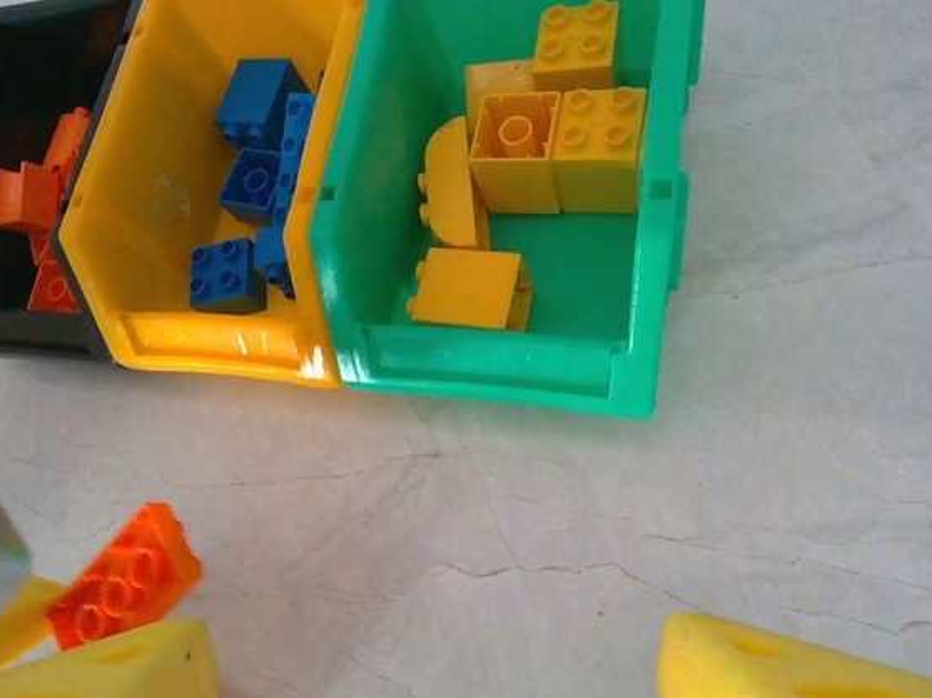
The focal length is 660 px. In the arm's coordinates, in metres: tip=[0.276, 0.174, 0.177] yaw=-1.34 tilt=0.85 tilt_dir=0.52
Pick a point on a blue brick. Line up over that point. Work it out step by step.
Blue brick: pixel (251, 116)
Spot straight below the gripper: (573, 639)
Offset right in the picture ≈ -0.129 m
Offset up in the picture ≈ 0.242 m
Picture right, in the arm's axes = (cos(yaw), sin(yaw)) = (cos(-1.34), sin(-1.34)) = (0.229, -0.973)
Picture up, in the arm's axes = (-sin(yaw), cos(yaw)) = (0.973, 0.229)
Move = offset right * picture right + offset up * picture up = -0.129 * (0.229, -0.973) + 0.242 * (0.973, 0.229) = (0.206, 0.181) m
Goal = tip + move = (0.276, 0.174) + (0.206, 0.181) = (0.482, 0.355) m
Distance to move = sqrt(0.206^2 + 0.181^2) = 0.274 m
Lined up before moving (within 0.02 m)? 0.274 >= 0.02, so no
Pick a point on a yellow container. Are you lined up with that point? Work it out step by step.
Yellow container: pixel (142, 207)
Spot straight below the gripper: (573, 639)
Offset right in the picture ≈ -0.171 m
Offset up in the picture ≈ 0.187 m
Picture right, in the arm's axes = (cos(yaw), sin(yaw)) = (cos(-1.34), sin(-1.34)) = (0.229, -0.973)
Picture up, in the arm's axes = (-sin(yaw), cos(yaw)) = (0.973, 0.229)
Move = offset right * picture right + offset up * picture up = -0.171 * (0.229, -0.973) + 0.187 * (0.973, 0.229) = (0.143, 0.209) m
Goal = tip + move = (0.276, 0.174) + (0.143, 0.209) = (0.419, 0.383) m
Distance to move = sqrt(0.143^2 + 0.209^2) = 0.253 m
Lined up (within 0.02 m)? 0.253 >= 0.02, so no
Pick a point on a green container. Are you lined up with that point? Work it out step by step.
Green container: pixel (603, 268)
Spot straight below the gripper: (573, 639)
Offset right in the picture ≈ 0.026 m
Offset up in the picture ≈ 0.146 m
Picture right, in the arm's axes = (cos(yaw), sin(yaw)) = (cos(-1.34), sin(-1.34)) = (0.229, -0.973)
Picture up, in the arm's axes = (-sin(yaw), cos(yaw)) = (0.973, 0.229)
Move = offset right * picture right + offset up * picture up = 0.026 * (0.229, -0.973) + 0.146 * (0.973, 0.229) = (0.148, 0.008) m
Goal = tip + move = (0.276, 0.174) + (0.148, 0.008) = (0.424, 0.182) m
Distance to move = sqrt(0.148^2 + 0.008^2) = 0.148 m
Lined up (within 0.02 m)? 0.148 >= 0.02, so no
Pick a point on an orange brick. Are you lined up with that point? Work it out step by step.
Orange brick: pixel (147, 571)
Spot straight below the gripper: (573, 639)
Offset right in the picture ≈ -0.128 m
Offset up in the picture ≈ 0.022 m
Picture right, in the arm's axes = (cos(yaw), sin(yaw)) = (cos(-1.34), sin(-1.34)) = (0.229, -0.973)
Picture up, in the arm's axes = (-sin(yaw), cos(yaw)) = (0.973, 0.229)
Move = offset right * picture right + offset up * picture up = -0.128 * (0.229, -0.973) + 0.022 * (0.973, 0.229) = (-0.008, 0.130) m
Goal = tip + move = (0.276, 0.174) + (-0.008, 0.130) = (0.268, 0.304) m
Distance to move = sqrt((-0.008)^2 + 0.130^2) = 0.130 m
Lined up (within 0.02 m)? 0.130 >= 0.02, so no
